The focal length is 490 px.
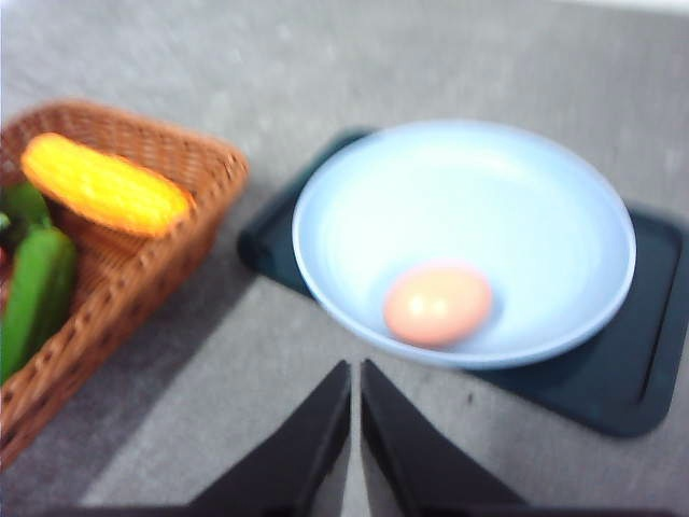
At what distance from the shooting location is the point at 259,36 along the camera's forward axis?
54.3 cm

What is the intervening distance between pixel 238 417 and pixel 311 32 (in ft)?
1.436

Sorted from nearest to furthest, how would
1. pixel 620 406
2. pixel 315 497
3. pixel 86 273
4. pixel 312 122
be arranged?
pixel 315 497 → pixel 620 406 → pixel 86 273 → pixel 312 122

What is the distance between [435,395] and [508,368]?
0.041 meters

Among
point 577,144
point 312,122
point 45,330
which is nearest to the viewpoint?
point 45,330

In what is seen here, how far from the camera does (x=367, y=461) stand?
10.1 centimetres

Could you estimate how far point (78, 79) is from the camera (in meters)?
0.508

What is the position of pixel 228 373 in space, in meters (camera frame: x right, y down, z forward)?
(-0.070, 0.065, 0.272)

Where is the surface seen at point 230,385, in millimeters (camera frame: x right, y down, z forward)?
(-67, 70, 267)

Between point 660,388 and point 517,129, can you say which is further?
point 517,129

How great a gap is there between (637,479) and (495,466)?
0.207ft

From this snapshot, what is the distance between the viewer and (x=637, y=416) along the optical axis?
0.767 ft

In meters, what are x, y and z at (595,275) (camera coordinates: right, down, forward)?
(0.137, 0.010, 0.277)

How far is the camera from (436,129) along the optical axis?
35.5 centimetres

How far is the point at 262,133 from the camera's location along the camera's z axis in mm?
422

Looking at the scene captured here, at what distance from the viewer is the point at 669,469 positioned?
0.224 meters

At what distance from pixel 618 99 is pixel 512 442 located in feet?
1.057

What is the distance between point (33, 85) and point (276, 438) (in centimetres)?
57.2

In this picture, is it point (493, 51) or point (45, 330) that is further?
point (493, 51)

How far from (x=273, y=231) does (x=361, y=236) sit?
6.3 centimetres

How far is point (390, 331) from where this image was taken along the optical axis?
0.824 ft

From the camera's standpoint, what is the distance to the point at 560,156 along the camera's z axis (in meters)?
0.326

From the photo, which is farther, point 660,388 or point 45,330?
point 45,330
